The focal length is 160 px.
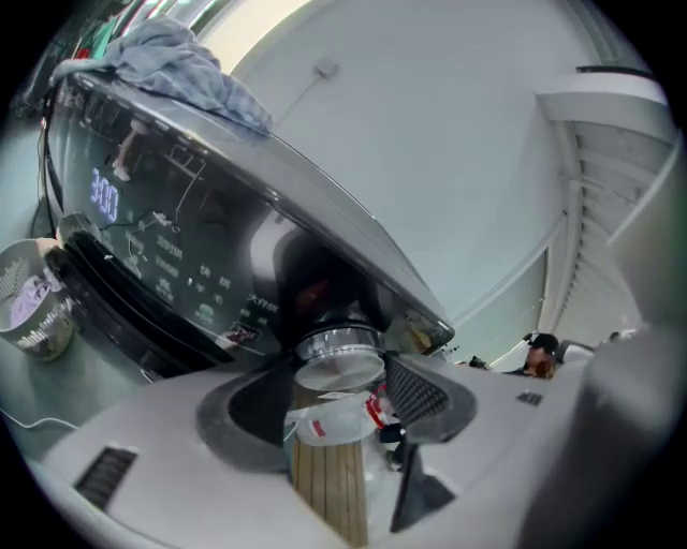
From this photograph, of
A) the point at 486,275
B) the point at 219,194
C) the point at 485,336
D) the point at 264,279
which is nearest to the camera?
the point at 219,194

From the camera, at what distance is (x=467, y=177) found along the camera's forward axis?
0.676 meters

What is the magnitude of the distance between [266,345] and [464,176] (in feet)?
3.553

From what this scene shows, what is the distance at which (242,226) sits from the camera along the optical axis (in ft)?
0.183

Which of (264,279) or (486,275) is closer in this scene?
(264,279)

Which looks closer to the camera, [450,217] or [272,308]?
[272,308]

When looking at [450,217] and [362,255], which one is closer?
[362,255]

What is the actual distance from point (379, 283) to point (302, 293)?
0.130 ft

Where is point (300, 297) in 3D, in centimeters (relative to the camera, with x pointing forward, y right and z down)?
(7.8, -2.1, 1.2)

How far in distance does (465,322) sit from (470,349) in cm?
50.2

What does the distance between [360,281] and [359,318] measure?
4.0cm

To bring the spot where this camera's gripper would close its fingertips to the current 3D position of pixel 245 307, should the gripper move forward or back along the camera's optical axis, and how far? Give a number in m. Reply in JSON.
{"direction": "back", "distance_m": 0.036}

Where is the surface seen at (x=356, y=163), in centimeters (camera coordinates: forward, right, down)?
(66.2, 6.7, -51.4)

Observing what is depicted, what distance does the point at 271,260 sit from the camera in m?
0.065

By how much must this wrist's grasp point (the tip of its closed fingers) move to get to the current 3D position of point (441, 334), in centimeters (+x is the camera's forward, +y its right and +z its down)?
(1.5, 8.0, 0.0)

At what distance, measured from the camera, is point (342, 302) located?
0.085 m

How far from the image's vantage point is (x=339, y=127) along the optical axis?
22.44 inches

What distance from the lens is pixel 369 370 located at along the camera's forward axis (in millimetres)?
113

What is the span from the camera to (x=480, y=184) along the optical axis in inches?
27.24

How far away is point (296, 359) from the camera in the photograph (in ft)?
0.345

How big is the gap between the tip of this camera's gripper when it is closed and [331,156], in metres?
0.798

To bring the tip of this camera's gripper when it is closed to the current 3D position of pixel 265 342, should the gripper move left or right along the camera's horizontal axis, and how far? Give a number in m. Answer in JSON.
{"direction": "left", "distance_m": 0.055}

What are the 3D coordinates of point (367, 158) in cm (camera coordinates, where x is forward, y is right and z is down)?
(64.9, 11.7, -53.8)

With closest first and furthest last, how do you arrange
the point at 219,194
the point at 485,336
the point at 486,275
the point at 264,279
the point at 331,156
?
the point at 219,194
the point at 264,279
the point at 331,156
the point at 486,275
the point at 485,336

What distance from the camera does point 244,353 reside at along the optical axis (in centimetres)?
9.9

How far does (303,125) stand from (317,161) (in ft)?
0.584
